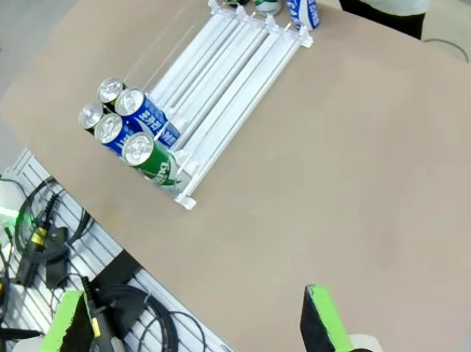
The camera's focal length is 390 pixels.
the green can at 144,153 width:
5.1 cm
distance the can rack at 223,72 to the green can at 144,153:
26.5 cm
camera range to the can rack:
71.9 cm
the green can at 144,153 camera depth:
54.6 cm
